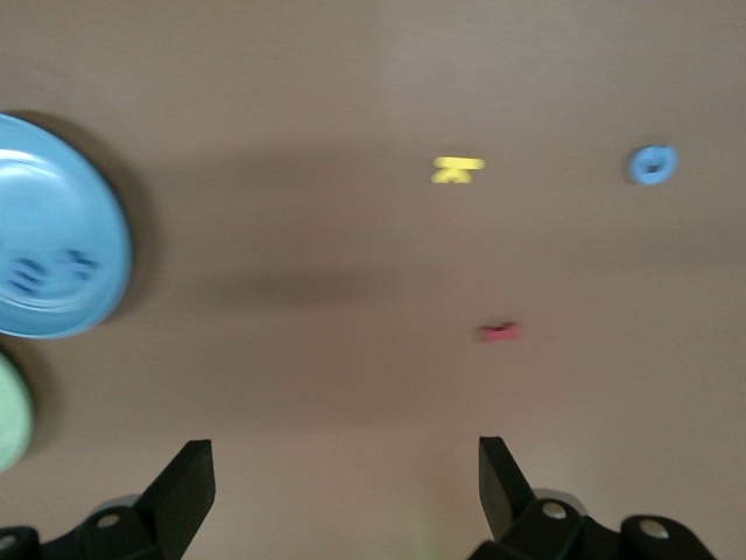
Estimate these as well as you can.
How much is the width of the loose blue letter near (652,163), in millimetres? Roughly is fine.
38 mm

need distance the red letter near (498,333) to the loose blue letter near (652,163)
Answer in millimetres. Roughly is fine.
193 mm

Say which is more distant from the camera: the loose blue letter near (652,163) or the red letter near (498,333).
the red letter

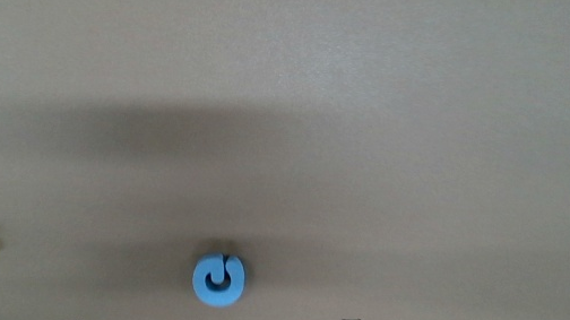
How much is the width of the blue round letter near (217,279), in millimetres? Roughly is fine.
32 mm

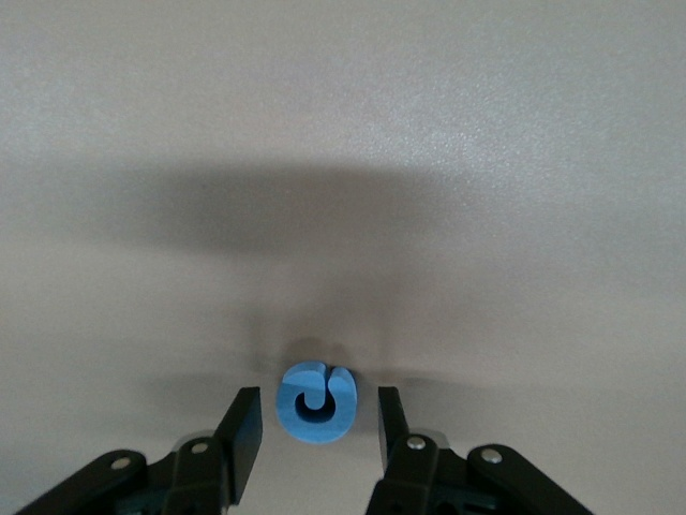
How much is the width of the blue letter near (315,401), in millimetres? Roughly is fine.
31 mm

